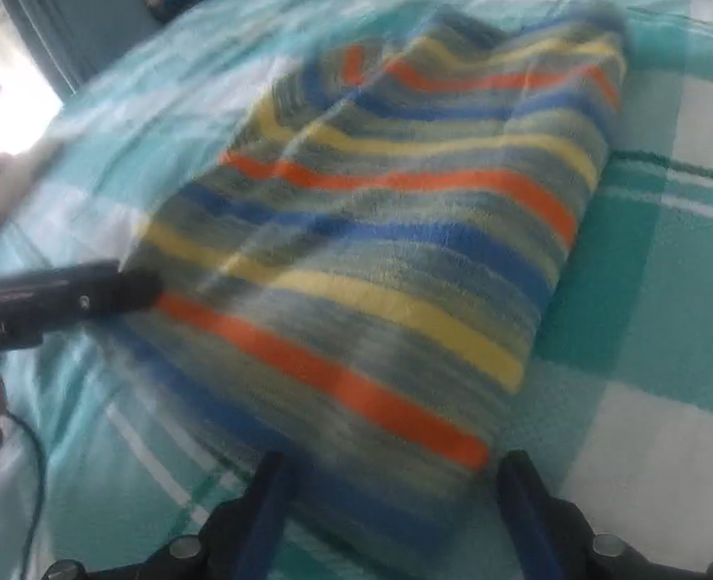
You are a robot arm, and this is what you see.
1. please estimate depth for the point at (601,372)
Around 9.5cm.
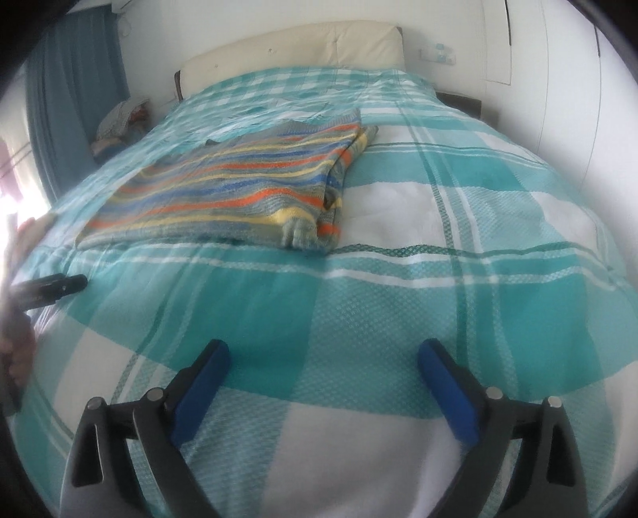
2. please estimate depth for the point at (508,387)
Around 6.9cm.
